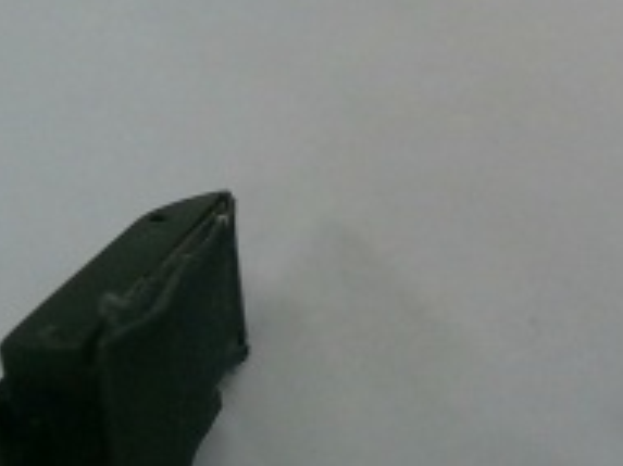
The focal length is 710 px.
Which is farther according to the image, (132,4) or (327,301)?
(132,4)

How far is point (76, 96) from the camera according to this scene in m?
0.134

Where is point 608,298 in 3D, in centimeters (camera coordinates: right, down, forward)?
(4.4, 1.0, 9.9)

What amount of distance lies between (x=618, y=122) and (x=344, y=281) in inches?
2.06

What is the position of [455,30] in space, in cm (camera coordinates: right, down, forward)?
(2.6, -3.7, 12.5)

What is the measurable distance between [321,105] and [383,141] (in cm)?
1.3

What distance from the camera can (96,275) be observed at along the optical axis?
0.246 feet

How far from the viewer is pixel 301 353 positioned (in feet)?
0.348

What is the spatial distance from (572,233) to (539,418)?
2.9 centimetres

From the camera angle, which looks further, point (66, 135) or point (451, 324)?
point (66, 135)

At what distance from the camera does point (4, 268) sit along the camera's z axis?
0.401ft

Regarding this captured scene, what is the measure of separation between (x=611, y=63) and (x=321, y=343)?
69mm

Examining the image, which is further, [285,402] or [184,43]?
[184,43]

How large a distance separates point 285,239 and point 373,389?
0.028 m

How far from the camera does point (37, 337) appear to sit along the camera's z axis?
6.5 centimetres

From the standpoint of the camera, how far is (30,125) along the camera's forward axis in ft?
0.437

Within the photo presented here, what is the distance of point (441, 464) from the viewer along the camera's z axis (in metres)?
0.096

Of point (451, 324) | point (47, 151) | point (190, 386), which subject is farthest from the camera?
point (47, 151)

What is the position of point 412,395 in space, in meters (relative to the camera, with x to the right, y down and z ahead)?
(0.014, 0.023, 0.100)

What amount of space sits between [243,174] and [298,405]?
39 mm

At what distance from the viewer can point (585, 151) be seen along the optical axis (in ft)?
0.360

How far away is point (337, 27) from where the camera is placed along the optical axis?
13.0cm

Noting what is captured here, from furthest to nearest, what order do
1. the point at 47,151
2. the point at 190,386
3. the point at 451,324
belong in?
the point at 47,151 → the point at 451,324 → the point at 190,386
